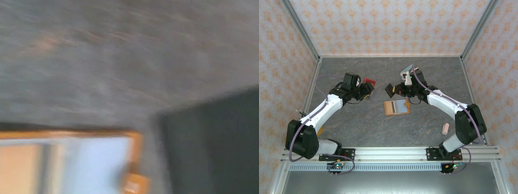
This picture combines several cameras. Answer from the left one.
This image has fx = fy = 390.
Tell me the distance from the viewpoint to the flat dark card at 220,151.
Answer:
~16.2 cm.
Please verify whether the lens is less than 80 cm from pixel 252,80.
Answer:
Yes.
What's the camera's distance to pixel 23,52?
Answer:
~25.3 cm.
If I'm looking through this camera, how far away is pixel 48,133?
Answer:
~27.0 cm.
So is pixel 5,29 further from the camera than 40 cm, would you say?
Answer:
No.
